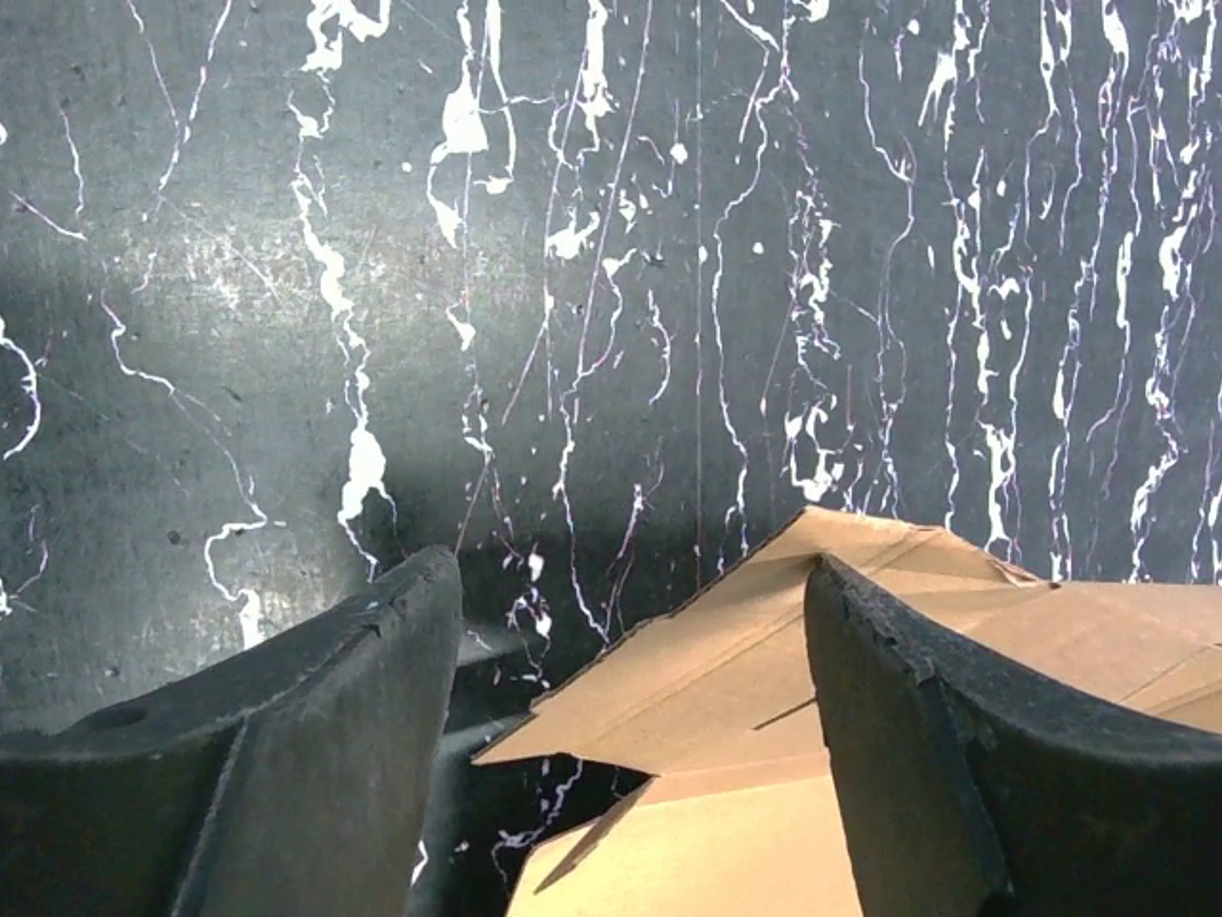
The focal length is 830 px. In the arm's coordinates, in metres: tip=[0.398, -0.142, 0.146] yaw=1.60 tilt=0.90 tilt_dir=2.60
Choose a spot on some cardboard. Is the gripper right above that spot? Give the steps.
Cardboard: at (671, 868)
Spot straight below the gripper: (400, 470)
Gap right in the picture: about 0.097 m
Gap up in the picture: about -0.167 m
Picture right, in the arm's axes = (cos(yaw), sin(yaw)) = (cos(1.60), sin(1.60)) = (-0.029, 1.000)
Picture up, in the arm's axes = (-sin(yaw), cos(yaw)) = (-1.000, -0.029)
Move = gap right * picture right + gap up * picture up = 0.097 * (-0.029, 1.000) + (-0.167) * (-1.000, -0.029) = (0.164, 0.102) m
Goal = tip + move = (0.398, -0.142) + (0.164, 0.102) = (0.562, -0.040) m
Length of the move = sqrt(0.164^2 + 0.102^2) = 0.193 m
Lined up (within 0.02 m)? 0.193 >= 0.02, so no
